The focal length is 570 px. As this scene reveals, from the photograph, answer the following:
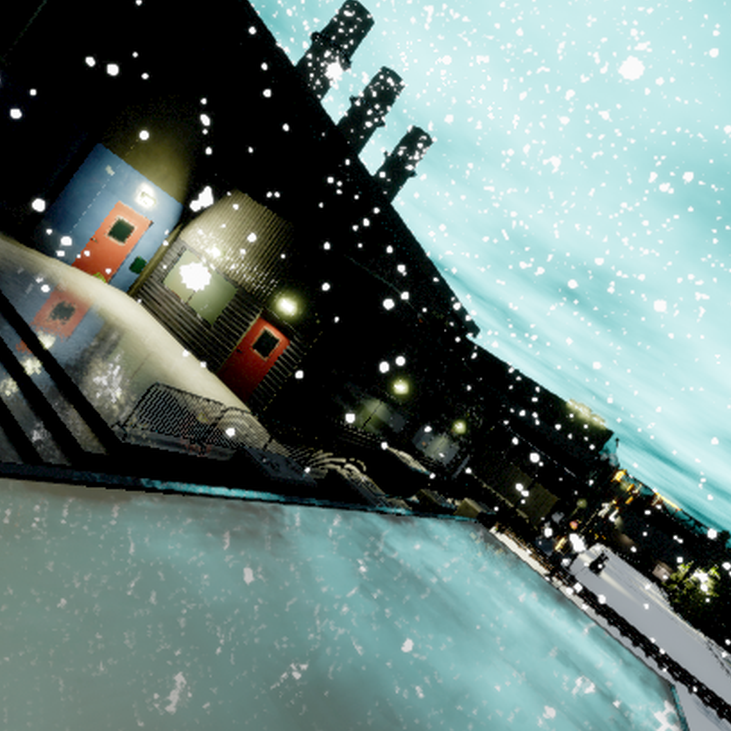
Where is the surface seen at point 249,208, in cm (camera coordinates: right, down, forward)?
(-372, -504, 1793)

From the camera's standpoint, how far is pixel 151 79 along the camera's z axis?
15251mm

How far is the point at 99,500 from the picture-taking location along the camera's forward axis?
6.74 ft

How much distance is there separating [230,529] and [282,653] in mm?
696

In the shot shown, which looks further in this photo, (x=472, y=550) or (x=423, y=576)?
(x=472, y=550)

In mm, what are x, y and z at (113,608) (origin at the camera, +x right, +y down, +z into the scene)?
(-715, 684, 1631)

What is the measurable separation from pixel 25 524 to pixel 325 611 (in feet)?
4.30

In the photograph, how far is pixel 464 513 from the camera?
1057 inches

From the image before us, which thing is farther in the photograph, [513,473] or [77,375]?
[513,473]

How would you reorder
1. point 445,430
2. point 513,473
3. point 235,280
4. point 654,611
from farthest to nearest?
point 654,611, point 513,473, point 445,430, point 235,280

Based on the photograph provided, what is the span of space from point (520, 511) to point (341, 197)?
29.7m

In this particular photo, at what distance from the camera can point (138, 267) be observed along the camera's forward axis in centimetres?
1847

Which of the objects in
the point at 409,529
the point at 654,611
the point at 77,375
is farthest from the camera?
the point at 654,611

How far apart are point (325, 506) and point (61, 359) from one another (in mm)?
8047

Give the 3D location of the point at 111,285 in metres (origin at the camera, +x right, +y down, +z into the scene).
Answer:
(-8.34, -2.64, 18.31)

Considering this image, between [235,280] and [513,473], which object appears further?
[513,473]

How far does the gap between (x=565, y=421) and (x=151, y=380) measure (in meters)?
42.6

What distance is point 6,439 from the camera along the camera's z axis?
26.6ft

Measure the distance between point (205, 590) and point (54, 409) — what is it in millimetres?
7920

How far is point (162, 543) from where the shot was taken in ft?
6.87

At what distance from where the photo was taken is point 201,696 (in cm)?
158

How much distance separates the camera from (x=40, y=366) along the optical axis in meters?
9.73

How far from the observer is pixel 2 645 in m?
1.28
